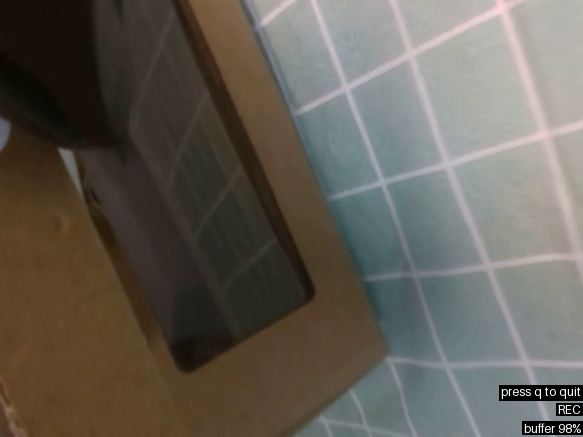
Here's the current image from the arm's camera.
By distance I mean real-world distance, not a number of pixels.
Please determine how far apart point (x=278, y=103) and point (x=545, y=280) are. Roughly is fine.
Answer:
0.16 m
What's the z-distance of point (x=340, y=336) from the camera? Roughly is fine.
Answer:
0.28 m
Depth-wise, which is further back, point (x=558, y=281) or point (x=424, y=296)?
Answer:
point (x=424, y=296)
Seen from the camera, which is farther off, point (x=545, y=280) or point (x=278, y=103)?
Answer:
point (x=278, y=103)
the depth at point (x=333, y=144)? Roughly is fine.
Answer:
0.30 m
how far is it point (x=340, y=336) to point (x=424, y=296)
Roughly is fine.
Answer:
0.05 m
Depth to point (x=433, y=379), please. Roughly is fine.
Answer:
0.31 m
